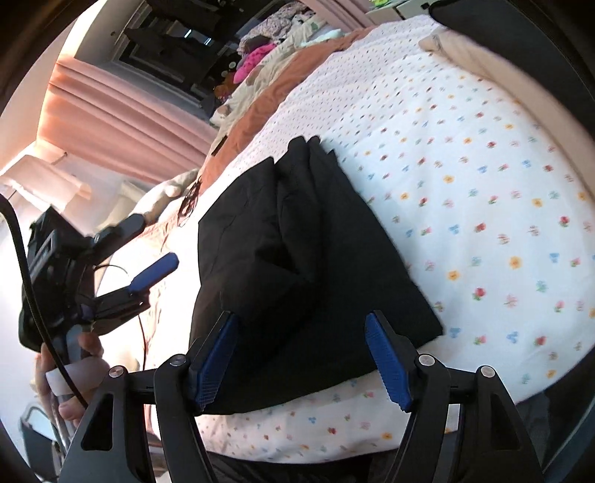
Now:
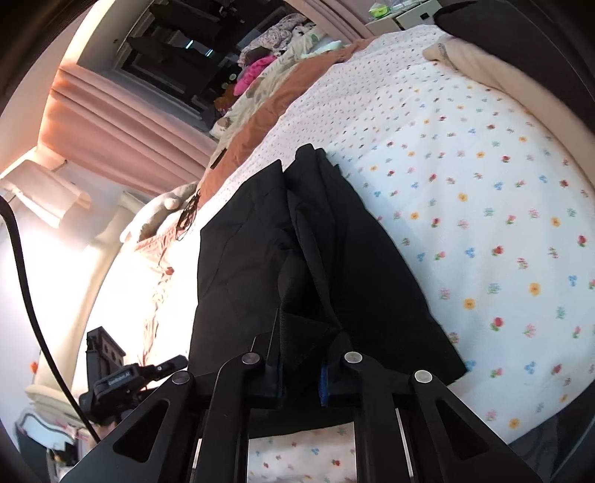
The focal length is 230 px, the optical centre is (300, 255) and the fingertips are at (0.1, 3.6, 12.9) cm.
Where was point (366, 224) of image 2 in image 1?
[354, 209]
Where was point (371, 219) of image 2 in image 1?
[360, 202]
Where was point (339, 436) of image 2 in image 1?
[335, 403]
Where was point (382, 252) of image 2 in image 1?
[369, 232]
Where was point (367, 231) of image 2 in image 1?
[354, 214]
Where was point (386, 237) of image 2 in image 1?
[373, 219]
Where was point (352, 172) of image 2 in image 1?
[347, 157]
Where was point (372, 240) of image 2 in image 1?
[359, 223]
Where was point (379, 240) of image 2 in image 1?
[366, 222]
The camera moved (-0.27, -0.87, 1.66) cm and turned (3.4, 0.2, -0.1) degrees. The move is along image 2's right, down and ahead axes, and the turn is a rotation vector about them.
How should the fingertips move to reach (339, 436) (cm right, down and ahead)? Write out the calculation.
In image 1: (335, 403)
Lens distortion: too large to triangulate
Estimated depth ≈ 12.4 cm
Right of the camera ≈ 2.8 cm
Down from the camera ≈ 12.9 cm
From the fingertips = (right, down, depth) - fingertips = (2.8, 12.9, 12.4) - (0.1, 3.6, 12.9) = (2.7, 9.3, -0.5) cm
Between the fingers? no
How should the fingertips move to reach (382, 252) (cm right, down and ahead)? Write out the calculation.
In image 1: (369, 232)
Lens distortion: too large to triangulate
Estimated depth ≈ 16.8 cm
Right of the camera ≈ 6.3 cm
Down from the camera ≈ -0.3 cm
From the fingertips = (right, down, depth) - fingertips = (6.3, -0.3, 16.8) - (0.1, 3.6, 12.9) = (6.2, -3.9, 3.9) cm
Between the fingers? no
